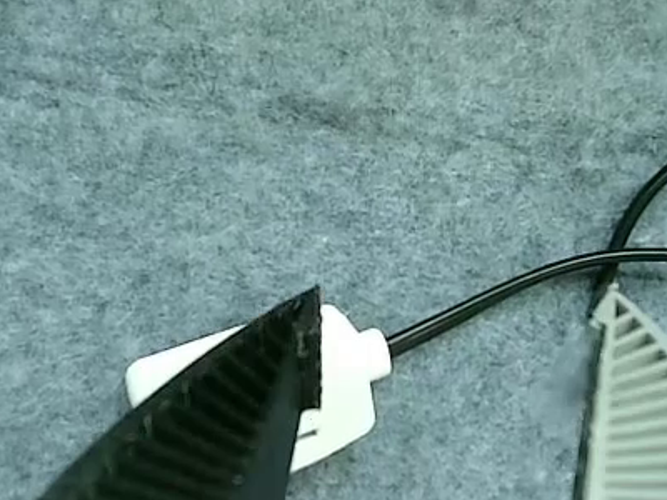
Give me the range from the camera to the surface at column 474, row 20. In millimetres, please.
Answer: about 180 millimetres
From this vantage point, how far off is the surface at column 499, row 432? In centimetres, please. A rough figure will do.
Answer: about 19 centimetres
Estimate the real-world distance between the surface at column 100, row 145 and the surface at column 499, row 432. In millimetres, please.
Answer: about 118 millimetres
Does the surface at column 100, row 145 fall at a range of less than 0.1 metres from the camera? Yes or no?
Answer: no
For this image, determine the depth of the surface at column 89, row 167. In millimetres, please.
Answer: about 174 millimetres
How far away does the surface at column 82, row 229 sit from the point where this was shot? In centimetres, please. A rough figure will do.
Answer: about 18 centimetres
